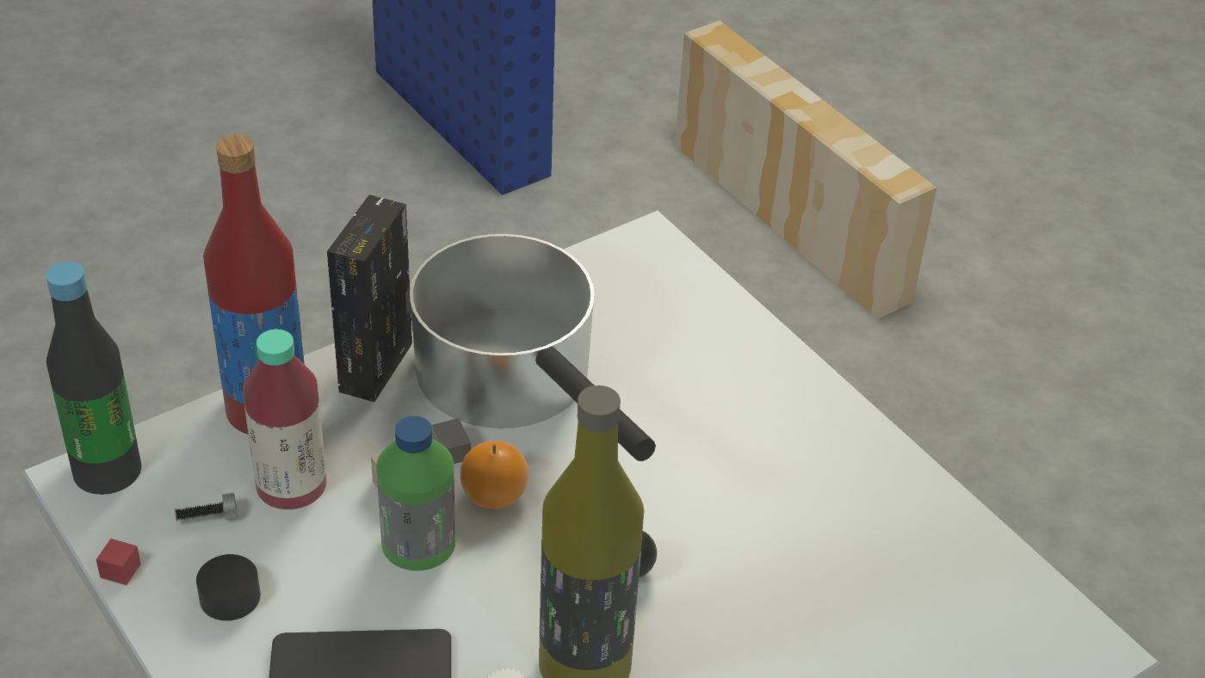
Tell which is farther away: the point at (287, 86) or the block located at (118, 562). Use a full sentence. Between the point at (287, 86) and the block located at (118, 562), the greater distance from the camera belongs to the point at (287, 86).
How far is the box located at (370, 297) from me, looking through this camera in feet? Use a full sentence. Looking through the camera, the box located at (370, 297) is about 5.2 feet away.
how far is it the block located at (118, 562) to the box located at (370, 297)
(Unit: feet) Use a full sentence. The distance from the block located at (118, 562) to the box located at (370, 297) is 1.0 feet.
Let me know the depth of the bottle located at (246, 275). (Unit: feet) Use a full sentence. The bottle located at (246, 275) lies at roughly 5.0 feet from the camera.
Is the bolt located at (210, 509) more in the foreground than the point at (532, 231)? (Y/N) Y
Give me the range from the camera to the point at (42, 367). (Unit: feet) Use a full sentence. Seen from the camera, the point at (42, 367) lies at a depth of 9.0 feet.
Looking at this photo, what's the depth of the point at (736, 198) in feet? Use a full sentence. The distance between the lens and the point at (736, 198) is 10.2 feet.
